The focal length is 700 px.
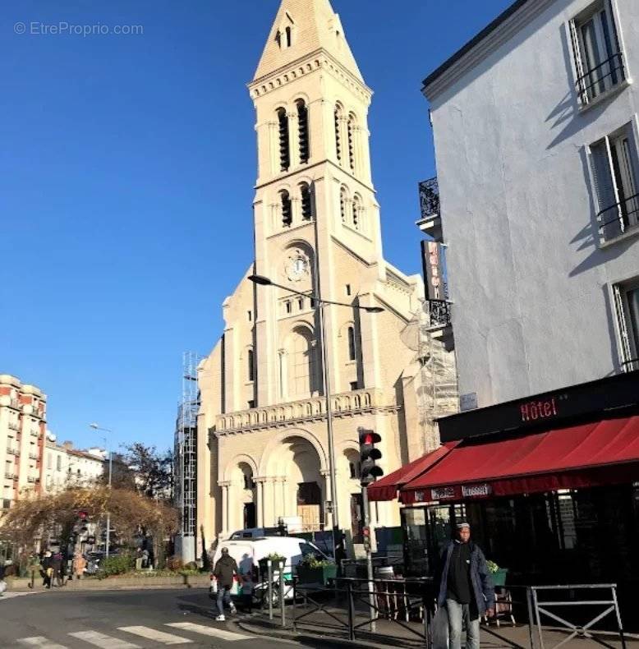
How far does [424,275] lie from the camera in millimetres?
16219

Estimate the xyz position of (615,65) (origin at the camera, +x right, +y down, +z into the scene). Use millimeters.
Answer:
(5297, -4636, 12523)

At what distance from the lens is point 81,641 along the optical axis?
452 inches

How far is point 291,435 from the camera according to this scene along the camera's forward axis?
36.9 metres

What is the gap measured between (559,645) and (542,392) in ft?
17.8

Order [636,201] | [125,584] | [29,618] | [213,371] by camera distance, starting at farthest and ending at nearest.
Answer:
[213,371] → [125,584] → [29,618] → [636,201]

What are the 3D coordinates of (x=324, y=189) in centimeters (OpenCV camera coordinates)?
(31, -774, 4009)

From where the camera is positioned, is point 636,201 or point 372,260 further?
point 372,260

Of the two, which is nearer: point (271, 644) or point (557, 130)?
point (271, 644)

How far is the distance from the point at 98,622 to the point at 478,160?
40.7ft

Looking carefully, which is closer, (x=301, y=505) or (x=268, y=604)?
(x=268, y=604)

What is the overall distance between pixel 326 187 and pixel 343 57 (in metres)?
11.1

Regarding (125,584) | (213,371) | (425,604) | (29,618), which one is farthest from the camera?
(213,371)

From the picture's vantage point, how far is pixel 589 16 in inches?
521

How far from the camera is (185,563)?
3438 cm

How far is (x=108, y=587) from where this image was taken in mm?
26734

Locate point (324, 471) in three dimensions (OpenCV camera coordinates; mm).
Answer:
(228, 7450, 35375)

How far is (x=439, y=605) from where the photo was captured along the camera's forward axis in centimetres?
809

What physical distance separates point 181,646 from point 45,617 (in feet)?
19.2

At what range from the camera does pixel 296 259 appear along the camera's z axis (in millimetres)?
40625

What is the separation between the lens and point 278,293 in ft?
134

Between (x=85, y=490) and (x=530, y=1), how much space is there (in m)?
32.5

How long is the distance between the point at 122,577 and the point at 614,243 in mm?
22940
